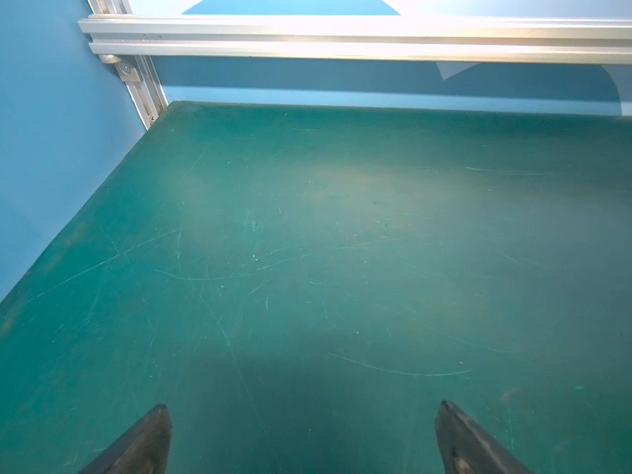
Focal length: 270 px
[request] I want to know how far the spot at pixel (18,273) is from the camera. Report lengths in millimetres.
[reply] The spot at pixel (18,273) sits about 225 millimetres away.
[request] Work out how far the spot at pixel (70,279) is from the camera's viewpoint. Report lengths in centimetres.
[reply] The depth is 19.6 centimetres.
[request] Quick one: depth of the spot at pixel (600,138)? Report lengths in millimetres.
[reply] The depth is 326 millimetres.
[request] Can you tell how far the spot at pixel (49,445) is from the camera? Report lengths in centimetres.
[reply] About 12.6 centimetres from the camera.
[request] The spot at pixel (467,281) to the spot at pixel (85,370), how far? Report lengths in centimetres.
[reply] Roughly 26.3 centimetres in a straight line.
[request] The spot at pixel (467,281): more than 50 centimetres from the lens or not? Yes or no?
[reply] No
